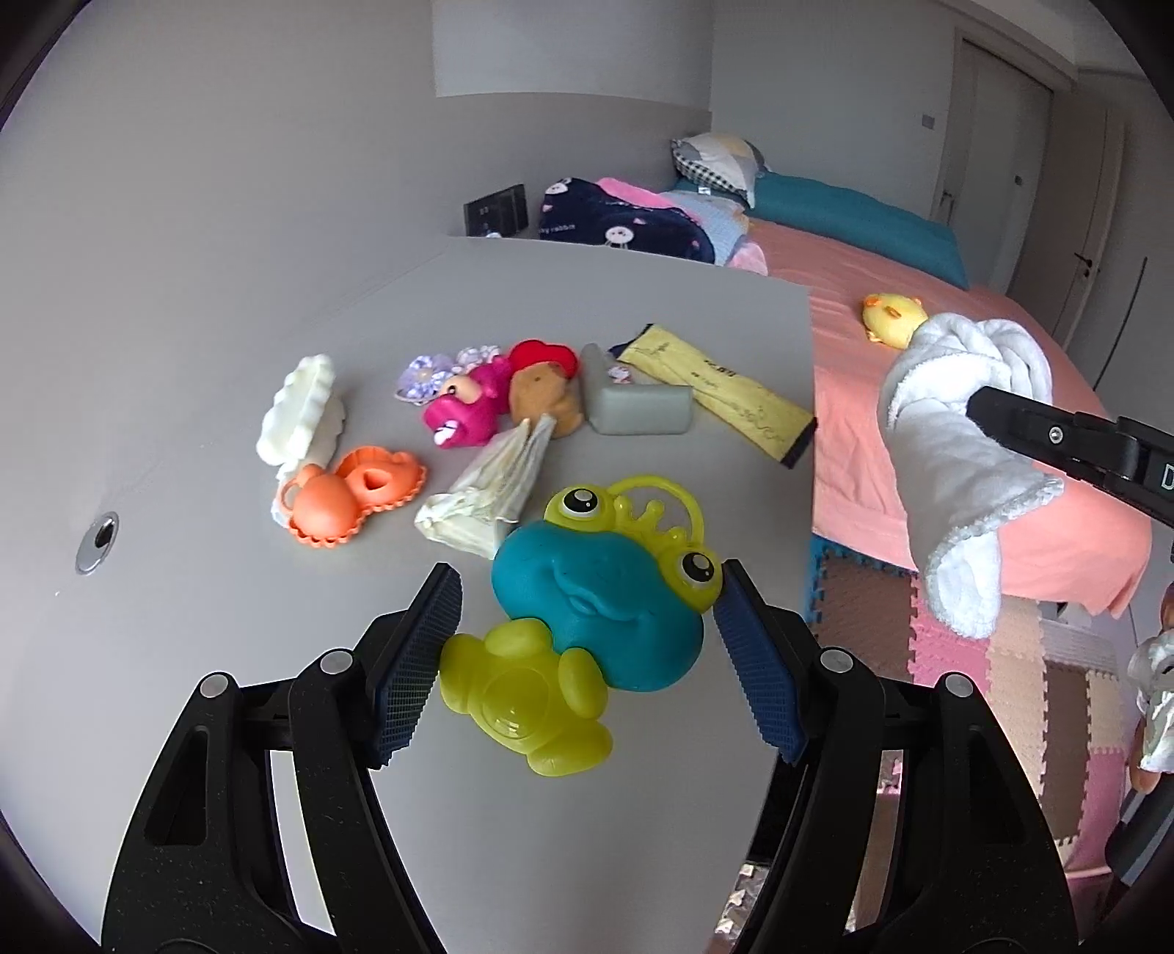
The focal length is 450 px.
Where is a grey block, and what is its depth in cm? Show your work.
Location: (639, 404)
Opposite edges: (579, 380), (687, 431)
Apparent size = sqrt((687 - 579)^2 + (431 - 380)^2) = 119 px
Physical size: about 7.0 cm
Depth = focal length * physical size / apparent size = 450 * 7.0 / 119 = 26.5 cm
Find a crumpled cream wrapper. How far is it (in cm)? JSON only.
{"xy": [492, 492], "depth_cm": 20.5}
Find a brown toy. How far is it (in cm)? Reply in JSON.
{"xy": [544, 397], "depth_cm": 24.0}
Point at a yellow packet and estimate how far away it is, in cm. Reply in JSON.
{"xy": [720, 390], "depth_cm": 27.6}
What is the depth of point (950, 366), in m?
0.114
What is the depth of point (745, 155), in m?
1.569
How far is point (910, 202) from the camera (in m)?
2.009
